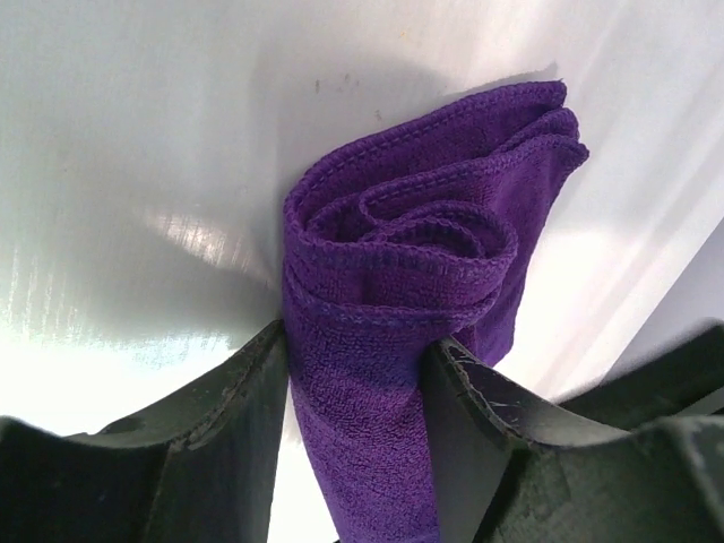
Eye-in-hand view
I want to know how far point <507, 480> is from the camera. Measure in centimeters. Answer: 6.2 cm.
Is the distance from the camera to point <682, 138> greater than the distance to point <108, 387>? (yes/no) Answer: Yes.
How far is it from point <569, 188> over to point <128, 321>? Measure in centimeters. Answer: 20.3 cm.
Which lies at the greater depth: point <569, 188> or point <128, 321>? Answer: Point <569, 188>.
